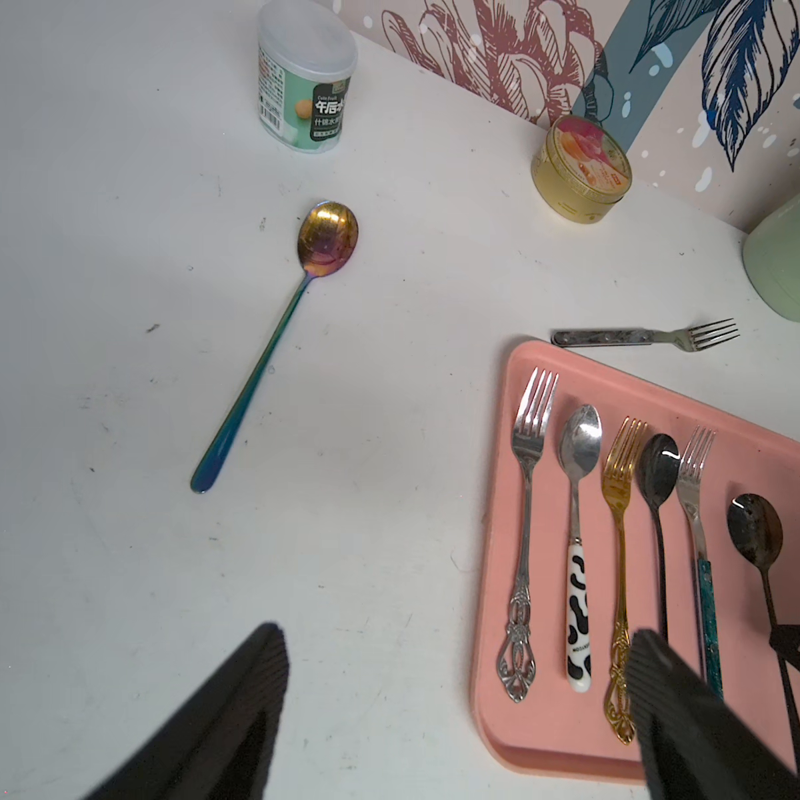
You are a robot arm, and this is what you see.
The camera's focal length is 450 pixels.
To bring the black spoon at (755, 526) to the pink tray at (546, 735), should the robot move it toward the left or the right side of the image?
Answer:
left
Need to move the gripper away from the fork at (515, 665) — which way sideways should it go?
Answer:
left
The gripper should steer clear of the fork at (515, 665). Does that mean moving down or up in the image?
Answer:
up
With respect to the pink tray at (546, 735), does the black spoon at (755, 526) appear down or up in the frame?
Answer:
up
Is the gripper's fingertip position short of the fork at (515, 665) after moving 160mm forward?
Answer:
No
